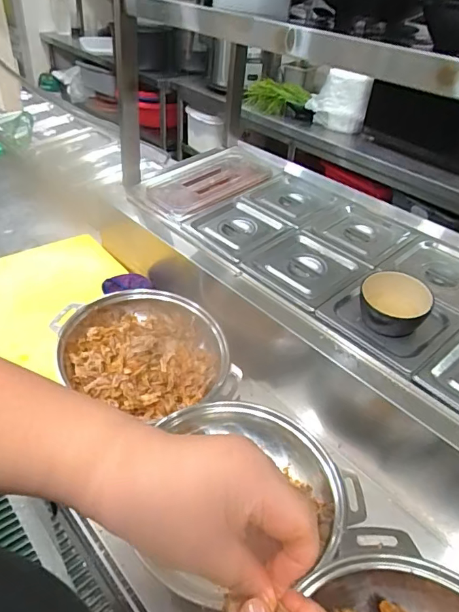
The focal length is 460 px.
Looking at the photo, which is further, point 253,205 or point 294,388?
point 253,205

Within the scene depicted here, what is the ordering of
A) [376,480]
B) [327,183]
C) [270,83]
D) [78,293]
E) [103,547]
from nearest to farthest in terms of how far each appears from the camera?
1. [103,547]
2. [376,480]
3. [78,293]
4. [327,183]
5. [270,83]

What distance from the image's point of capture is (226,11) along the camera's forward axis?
0.715m

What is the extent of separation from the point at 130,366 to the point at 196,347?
0.146 meters

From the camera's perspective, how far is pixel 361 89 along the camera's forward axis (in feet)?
6.891

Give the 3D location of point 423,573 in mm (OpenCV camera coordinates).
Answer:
(227, 313, 547)

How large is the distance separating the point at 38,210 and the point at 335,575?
1.178m

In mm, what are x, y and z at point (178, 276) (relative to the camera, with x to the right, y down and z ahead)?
(-115, -68, 1036)

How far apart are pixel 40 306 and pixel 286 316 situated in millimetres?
522

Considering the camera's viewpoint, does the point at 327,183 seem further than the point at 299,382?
Yes

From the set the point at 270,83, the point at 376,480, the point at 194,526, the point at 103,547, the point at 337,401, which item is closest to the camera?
the point at 194,526

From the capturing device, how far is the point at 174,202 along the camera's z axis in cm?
103.7

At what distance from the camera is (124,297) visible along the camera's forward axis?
2.919 feet

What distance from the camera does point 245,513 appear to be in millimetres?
262

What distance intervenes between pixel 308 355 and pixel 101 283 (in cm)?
46.5

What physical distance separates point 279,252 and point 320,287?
116 mm

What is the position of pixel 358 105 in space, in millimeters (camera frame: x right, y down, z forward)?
(601, -934, 2156)

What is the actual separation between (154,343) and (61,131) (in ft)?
4.180

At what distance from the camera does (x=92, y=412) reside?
30.2 centimetres

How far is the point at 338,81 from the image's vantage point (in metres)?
2.133

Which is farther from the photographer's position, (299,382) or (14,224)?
(14,224)

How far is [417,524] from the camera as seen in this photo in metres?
0.675

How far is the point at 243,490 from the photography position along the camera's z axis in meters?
0.265
